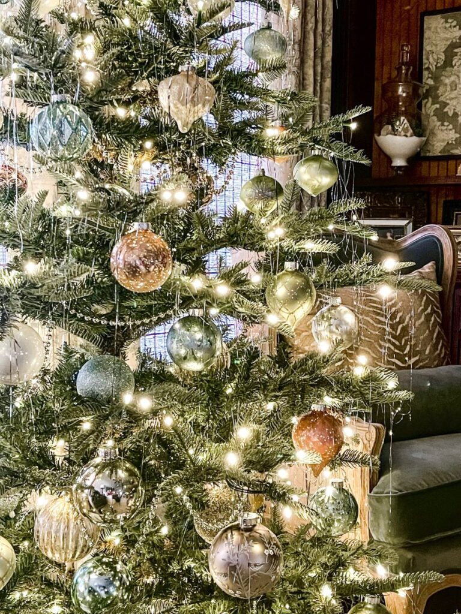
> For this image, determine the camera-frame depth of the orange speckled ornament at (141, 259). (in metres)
That's 1.42 m.
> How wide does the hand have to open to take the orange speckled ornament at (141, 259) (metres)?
About 0.08 m across.
